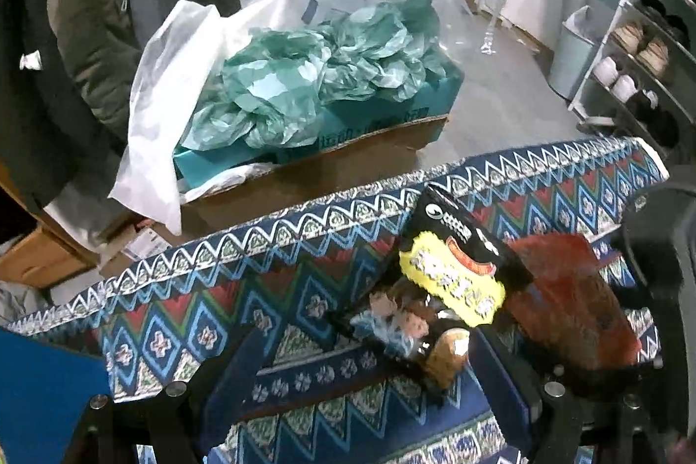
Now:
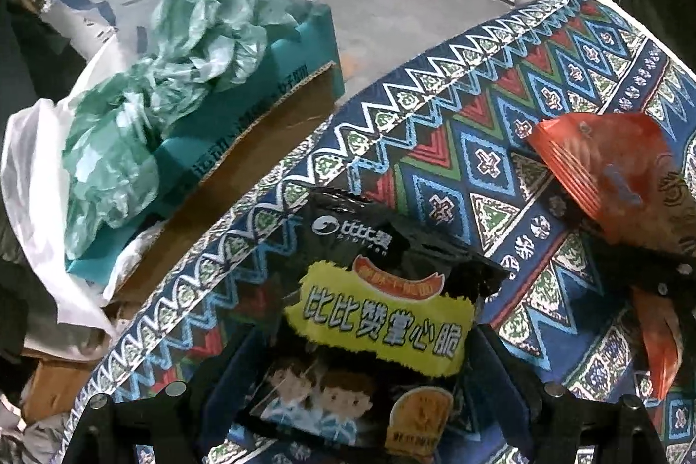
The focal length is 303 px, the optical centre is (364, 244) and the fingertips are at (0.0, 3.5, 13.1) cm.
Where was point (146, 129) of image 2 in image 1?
[317, 91]
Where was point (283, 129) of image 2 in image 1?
[390, 145]
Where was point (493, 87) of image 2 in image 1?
[557, 185]
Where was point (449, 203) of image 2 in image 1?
[513, 239]
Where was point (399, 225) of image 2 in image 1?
[481, 231]
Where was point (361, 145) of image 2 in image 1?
[479, 185]
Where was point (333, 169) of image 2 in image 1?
[462, 190]
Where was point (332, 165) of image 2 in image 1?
[462, 188]
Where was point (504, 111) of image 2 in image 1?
[558, 202]
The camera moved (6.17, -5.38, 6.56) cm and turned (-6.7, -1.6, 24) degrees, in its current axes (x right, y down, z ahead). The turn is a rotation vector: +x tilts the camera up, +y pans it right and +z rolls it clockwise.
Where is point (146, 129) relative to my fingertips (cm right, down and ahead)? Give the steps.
Match in image 1: (317, 91)
Lens distortion: too large to triangulate
Depth by eye ≈ 15.6 cm
Right of the camera ≈ -14.8 cm
Down from the camera ≈ -7.8 cm
Offset = (right, down, depth) - fingertips = (-14.8, -7.8, 15.6) - (0.0, 3.5, 13.1) = (-14.8, -11.3, 2.5) cm
Between the fingers? no
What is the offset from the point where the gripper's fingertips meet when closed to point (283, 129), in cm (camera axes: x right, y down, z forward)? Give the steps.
Match in image 1: (390, 145)
Lens distortion: too large to triangulate
Depth by eye ≈ 27.2 cm
Right of the camera ≈ -7.8 cm
Down from the camera ≈ -11.1 cm
Offset = (right, down, depth) - fingertips = (-7.8, -11.1, 27.2) - (0.0, 3.5, 13.1) = (-7.8, -14.6, 14.1) cm
Between the fingers? no
